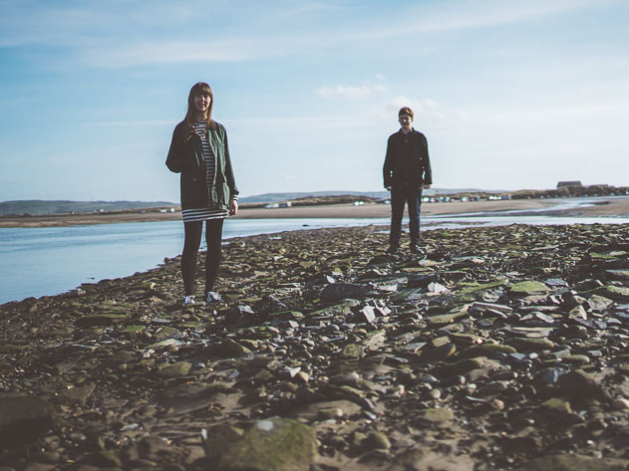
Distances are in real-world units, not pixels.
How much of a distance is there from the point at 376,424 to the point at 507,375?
3.73 ft

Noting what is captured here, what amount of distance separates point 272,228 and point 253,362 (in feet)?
86.5

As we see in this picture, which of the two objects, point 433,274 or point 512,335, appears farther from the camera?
point 433,274

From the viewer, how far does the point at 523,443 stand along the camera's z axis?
10.3 ft

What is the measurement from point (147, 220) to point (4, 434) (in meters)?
54.5

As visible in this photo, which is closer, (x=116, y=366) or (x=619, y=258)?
(x=116, y=366)

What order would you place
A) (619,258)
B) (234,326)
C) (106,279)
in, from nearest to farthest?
1. (234,326)
2. (619,258)
3. (106,279)

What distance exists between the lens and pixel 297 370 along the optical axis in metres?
4.61

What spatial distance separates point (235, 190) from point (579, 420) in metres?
5.61

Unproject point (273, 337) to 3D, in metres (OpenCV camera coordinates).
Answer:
(-0.40, 1.03, 5.75)

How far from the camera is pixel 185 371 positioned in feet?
16.4

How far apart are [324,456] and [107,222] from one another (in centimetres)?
5576

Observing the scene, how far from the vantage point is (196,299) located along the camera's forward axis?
8.33 metres

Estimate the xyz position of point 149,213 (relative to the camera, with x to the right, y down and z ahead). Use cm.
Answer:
(-2366, -332, 8306)

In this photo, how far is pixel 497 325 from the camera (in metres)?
5.29

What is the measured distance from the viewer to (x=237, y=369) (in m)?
4.94

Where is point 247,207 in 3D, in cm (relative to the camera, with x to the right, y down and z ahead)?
(-921, -404, 7921)

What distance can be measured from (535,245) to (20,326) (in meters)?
9.58

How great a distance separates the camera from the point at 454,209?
44187mm

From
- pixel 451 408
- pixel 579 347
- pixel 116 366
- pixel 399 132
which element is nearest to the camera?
pixel 451 408

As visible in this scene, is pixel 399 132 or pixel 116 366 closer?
pixel 116 366

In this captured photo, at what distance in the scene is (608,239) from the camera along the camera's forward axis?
1152 centimetres

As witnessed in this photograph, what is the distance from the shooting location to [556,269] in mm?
7727
